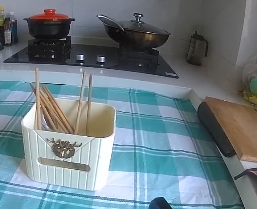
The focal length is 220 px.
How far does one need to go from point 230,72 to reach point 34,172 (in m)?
0.921

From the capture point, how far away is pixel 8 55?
37.69 inches

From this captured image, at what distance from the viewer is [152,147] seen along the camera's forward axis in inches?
22.09

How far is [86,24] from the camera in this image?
1276mm

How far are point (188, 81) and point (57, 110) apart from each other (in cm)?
64.4

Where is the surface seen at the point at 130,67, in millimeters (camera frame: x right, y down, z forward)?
(11, -157, 961)

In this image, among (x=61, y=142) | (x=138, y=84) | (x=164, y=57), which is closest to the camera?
(x=61, y=142)

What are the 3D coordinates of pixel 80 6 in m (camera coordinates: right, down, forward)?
(-0.248, -0.591, 1.224)

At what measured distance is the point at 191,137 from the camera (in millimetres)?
637

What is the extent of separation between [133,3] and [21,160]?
3.683 ft

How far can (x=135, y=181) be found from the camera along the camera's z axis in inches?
17.51

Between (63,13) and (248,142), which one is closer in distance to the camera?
(248,142)

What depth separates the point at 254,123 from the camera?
24.98 inches

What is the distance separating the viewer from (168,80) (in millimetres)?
896

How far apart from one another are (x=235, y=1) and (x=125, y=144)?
0.854 meters

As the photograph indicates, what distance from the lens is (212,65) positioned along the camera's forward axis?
1142 millimetres

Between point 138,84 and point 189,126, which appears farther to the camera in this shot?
point 138,84

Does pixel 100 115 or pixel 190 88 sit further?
pixel 190 88

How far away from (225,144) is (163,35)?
0.605 meters

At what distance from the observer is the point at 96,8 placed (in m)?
1.238

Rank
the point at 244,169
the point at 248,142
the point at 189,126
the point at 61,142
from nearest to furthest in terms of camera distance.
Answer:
1. the point at 61,142
2. the point at 244,169
3. the point at 248,142
4. the point at 189,126

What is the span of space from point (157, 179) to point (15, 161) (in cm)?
31.2

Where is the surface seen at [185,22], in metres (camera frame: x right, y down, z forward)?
(0.378, -0.504, 1.300)
